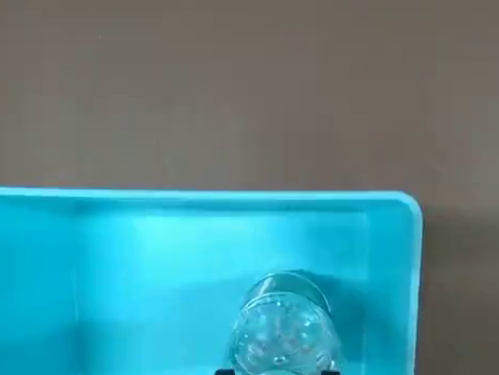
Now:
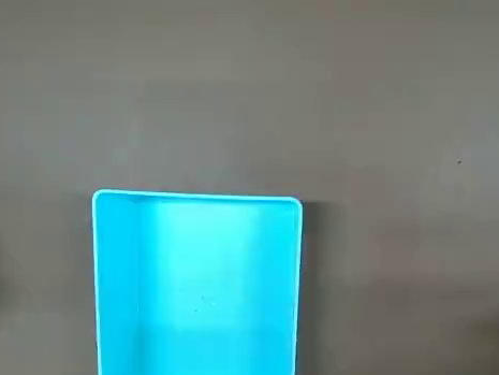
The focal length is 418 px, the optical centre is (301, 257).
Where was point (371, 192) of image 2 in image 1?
out of view
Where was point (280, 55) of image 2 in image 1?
out of view
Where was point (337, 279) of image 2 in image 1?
[449, 349]
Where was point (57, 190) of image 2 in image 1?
out of view
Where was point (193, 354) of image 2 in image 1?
out of view
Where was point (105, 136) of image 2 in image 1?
[10, 95]
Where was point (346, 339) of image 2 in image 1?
out of view
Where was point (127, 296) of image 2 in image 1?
out of view
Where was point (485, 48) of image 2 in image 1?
out of view
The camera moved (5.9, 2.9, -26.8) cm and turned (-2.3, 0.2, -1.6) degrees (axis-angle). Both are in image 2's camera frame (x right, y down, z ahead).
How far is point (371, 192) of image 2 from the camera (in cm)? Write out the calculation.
Match in image 1: out of view, so can't triangulate
Estimated depth ≈ 56.7 cm
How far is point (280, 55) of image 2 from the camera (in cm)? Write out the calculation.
Match in image 1: out of view, so can't triangulate
Estimated depth ≈ 53.8 cm
